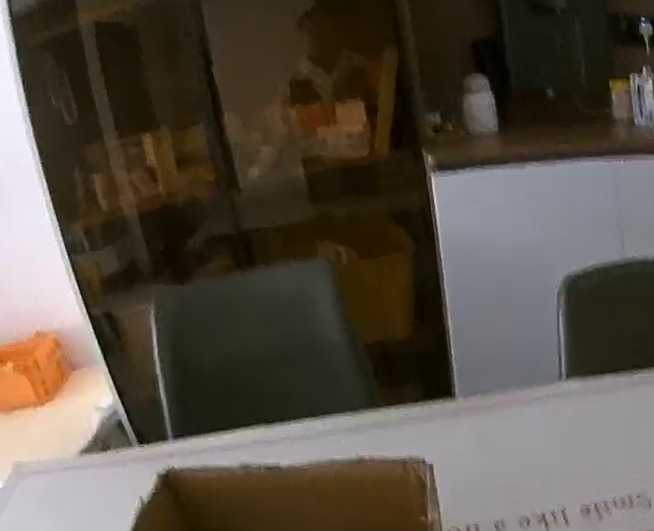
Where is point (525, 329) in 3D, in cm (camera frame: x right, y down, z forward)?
(42.3, 12.9, 121.3)

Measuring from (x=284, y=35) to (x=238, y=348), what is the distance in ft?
2.175

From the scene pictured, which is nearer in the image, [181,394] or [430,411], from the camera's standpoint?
[430,411]

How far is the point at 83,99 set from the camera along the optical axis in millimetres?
1245

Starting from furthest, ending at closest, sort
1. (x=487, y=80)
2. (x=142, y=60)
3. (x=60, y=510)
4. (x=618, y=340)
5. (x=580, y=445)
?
(x=487, y=80) → (x=142, y=60) → (x=618, y=340) → (x=60, y=510) → (x=580, y=445)

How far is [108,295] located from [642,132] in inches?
52.18

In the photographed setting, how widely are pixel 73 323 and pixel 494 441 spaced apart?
58.39 inches

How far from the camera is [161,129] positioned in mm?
1281

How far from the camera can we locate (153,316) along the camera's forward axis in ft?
3.606

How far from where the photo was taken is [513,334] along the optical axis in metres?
1.218

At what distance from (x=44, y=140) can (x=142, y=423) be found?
2.545 feet

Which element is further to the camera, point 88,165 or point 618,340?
point 88,165

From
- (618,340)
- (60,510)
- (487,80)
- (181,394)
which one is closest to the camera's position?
(60,510)

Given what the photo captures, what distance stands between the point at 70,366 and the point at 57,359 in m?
0.105

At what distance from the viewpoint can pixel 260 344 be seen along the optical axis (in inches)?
43.03

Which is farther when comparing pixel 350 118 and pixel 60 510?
pixel 350 118

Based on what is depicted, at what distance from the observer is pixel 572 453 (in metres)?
0.616

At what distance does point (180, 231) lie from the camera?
1.363 meters

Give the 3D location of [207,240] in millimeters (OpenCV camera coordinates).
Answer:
(-279, -65, 1372)

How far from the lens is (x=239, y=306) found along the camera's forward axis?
3.616 feet

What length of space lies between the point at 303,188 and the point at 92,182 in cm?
50.1

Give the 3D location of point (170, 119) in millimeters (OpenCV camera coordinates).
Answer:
(-350, -337, 1272)

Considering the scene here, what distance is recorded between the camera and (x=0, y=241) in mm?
1690
